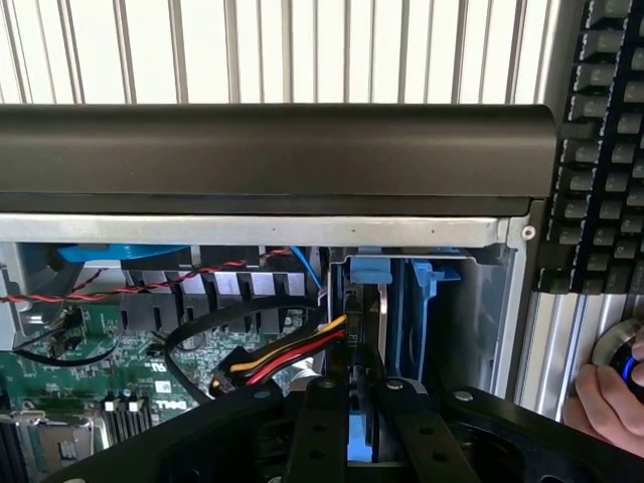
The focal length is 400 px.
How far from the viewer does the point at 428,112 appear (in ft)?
0.443

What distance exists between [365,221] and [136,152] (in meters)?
0.083

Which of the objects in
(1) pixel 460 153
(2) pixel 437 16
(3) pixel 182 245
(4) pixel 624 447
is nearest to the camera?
(1) pixel 460 153

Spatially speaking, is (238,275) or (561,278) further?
(561,278)

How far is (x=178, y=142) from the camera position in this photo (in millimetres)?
134

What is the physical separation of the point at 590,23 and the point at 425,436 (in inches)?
11.28

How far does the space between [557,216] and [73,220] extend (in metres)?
0.292

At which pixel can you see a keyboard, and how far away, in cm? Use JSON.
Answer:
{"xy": [604, 151], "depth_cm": 26.2}

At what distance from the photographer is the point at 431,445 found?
75 millimetres

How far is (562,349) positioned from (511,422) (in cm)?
31.3

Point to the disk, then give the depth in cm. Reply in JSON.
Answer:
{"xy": [367, 275], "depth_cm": 15.6}

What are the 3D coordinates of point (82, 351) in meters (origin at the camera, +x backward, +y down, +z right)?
(-0.334, 0.090, -0.204)

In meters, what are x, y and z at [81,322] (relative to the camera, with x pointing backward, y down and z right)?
(-0.326, 0.064, -0.200)

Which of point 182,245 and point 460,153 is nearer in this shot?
point 460,153

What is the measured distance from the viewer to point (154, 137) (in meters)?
0.135

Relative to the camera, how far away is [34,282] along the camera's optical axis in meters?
0.164

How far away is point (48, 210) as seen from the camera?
0.143 metres

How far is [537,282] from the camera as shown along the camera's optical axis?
30.4 centimetres

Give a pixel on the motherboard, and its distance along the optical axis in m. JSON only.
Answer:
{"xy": [152, 363], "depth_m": 0.336}

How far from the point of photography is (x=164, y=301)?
23.5cm
